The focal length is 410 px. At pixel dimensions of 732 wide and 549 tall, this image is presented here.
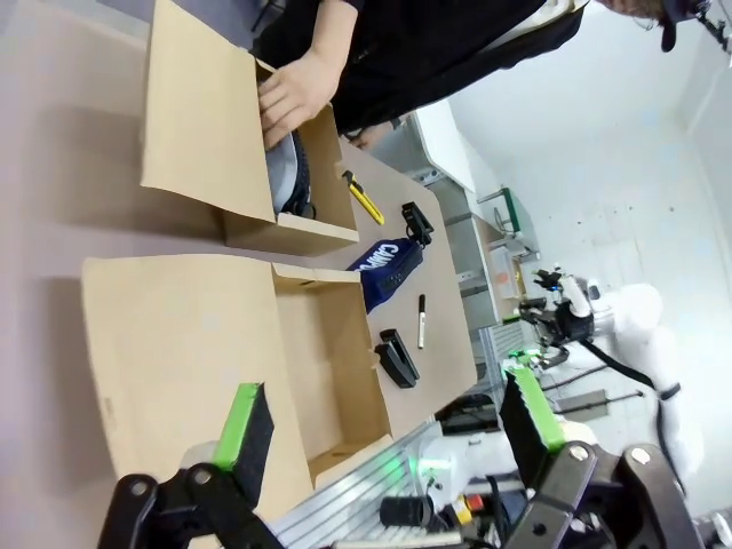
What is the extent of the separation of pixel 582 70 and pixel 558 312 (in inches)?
98.59

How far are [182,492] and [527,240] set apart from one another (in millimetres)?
2520

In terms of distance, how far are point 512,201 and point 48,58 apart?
2.162 metres

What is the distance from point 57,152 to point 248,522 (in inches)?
15.76

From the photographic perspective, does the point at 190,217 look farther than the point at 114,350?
Yes

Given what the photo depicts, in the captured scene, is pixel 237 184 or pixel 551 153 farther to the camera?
pixel 551 153

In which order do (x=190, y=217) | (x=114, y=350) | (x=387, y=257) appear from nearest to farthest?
1. (x=114, y=350)
2. (x=190, y=217)
3. (x=387, y=257)

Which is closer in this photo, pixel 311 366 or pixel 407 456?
pixel 311 366

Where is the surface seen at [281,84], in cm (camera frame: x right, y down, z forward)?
(-10.7, -25.1, 48.2)

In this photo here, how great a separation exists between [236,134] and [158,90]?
0.388ft

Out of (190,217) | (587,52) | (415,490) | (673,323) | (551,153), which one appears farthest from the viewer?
(551,153)

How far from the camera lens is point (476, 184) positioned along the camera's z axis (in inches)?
85.16

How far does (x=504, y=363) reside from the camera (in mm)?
2118

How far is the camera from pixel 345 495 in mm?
763

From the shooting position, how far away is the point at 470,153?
2.301 m

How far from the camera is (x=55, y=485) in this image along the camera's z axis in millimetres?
242

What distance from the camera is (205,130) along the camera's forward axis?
368mm

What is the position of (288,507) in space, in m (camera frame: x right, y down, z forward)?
(-0.072, 0.213, 0.346)

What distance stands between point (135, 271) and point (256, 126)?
248mm

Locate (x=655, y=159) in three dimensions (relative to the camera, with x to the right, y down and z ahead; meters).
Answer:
(2.467, -1.029, 2.814)

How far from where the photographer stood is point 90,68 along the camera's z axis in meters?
0.349

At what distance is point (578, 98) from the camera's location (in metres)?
2.656

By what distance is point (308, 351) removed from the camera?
1.876 feet
